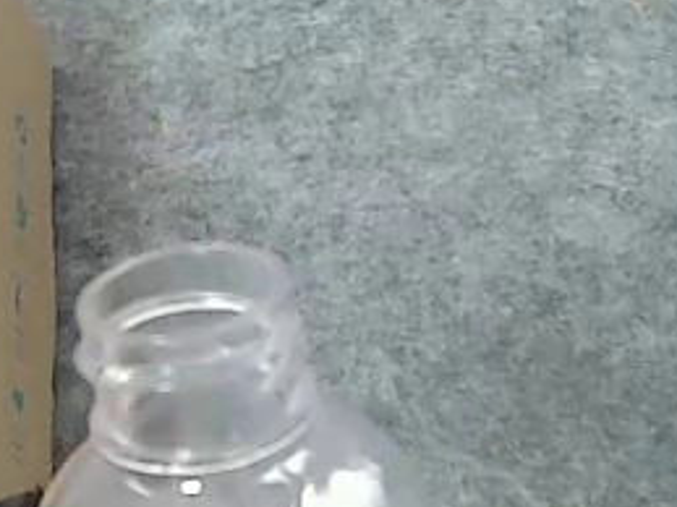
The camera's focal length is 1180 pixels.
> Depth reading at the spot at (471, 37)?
About 33.0 cm.
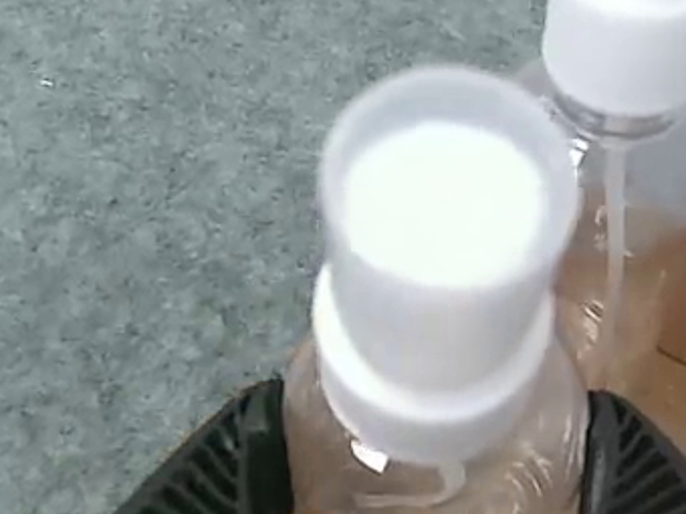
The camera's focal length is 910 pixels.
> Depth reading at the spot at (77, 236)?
About 24.8 cm.
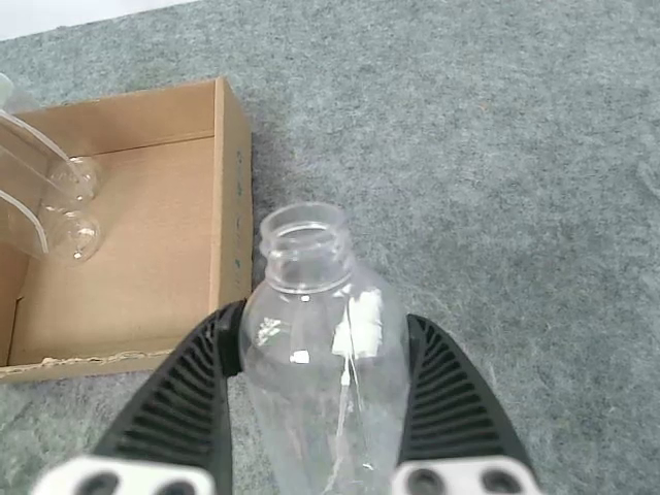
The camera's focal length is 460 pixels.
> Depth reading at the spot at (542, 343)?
About 24.8 cm.
